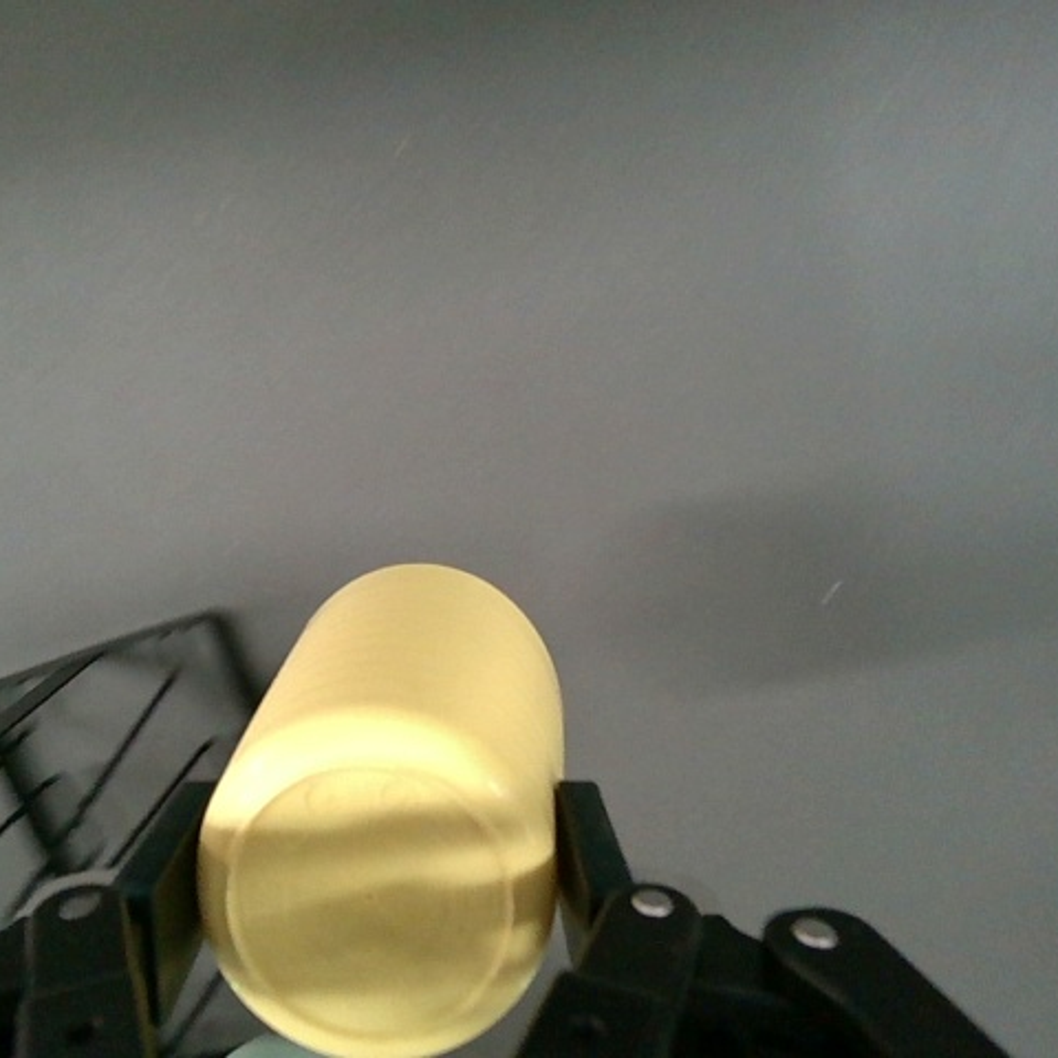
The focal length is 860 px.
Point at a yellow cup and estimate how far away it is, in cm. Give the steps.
Pixel: (380, 882)
Edge pixels: (211, 802), (553, 819)
Size in the image = sqrt((553 - 211)^2 + (819 - 802)^2) = 342 px
True size ≈ 5.4 cm
Distance from the camera = focal length * true size / size in the image = 860 * 5.4 / 342 = 13.6 cm
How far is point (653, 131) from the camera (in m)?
0.315
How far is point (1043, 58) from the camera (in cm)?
29.5
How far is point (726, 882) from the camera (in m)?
0.386
